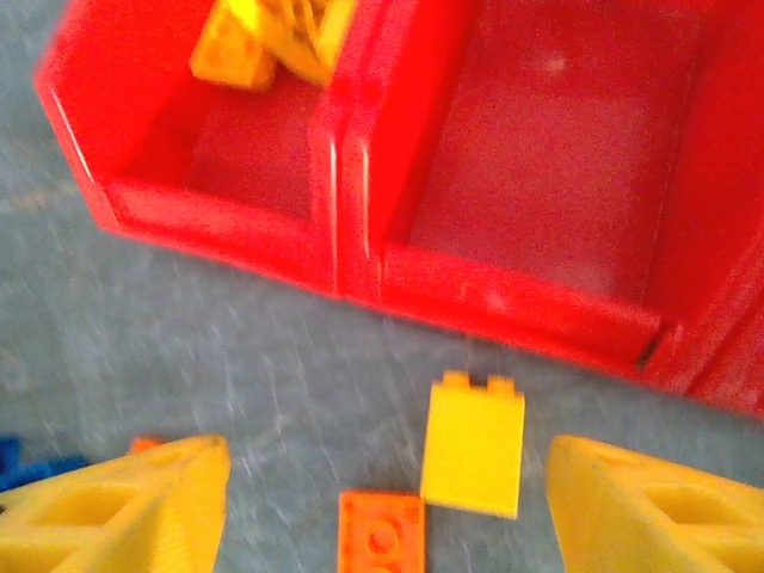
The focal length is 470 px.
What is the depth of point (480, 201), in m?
0.203
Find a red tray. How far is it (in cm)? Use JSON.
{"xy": [358, 257], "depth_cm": 16.1}
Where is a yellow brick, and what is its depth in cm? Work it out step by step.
Position in the image: (474, 444)
Edge pixels: (467, 510), (481, 387)
Size in pixels = √((481 − 467)² + (510 − 387)²) = 124 px
Real size ≈ 4.0 cm
Distance from the camera = focal length × real size / size in pixels = 470 × 4.0 / 124 = 15.2 cm
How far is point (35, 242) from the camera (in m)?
0.250
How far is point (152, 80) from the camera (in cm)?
20.3
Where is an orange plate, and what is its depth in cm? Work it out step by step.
Position in the image: (382, 537)
Edge pixels: (339, 531), (424, 531)
Size in pixels = 424 − 339 = 85 px
Real size ≈ 3.2 cm
Distance from the camera = focal length × real size / size in pixels = 470 × 3.2 / 85 = 17.7 cm
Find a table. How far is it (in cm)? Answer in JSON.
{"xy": [179, 322], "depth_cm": 22.3}
